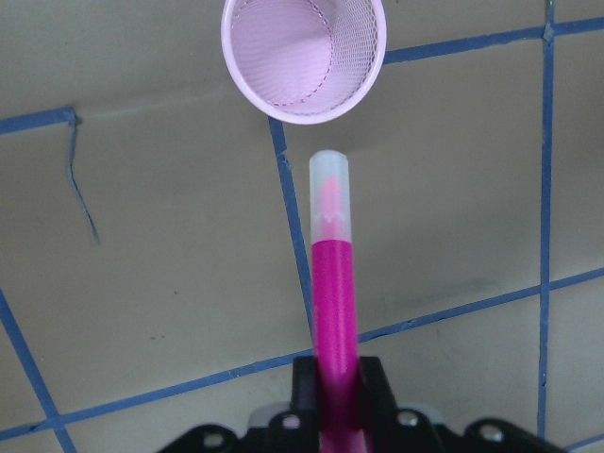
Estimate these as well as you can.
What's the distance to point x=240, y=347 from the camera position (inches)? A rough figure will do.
16 in

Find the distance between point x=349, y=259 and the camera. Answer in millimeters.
166 mm

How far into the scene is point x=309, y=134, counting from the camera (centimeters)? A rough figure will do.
35 cm

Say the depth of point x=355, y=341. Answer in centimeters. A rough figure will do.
15 cm

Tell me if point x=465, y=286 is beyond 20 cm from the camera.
yes

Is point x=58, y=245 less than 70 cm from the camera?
yes

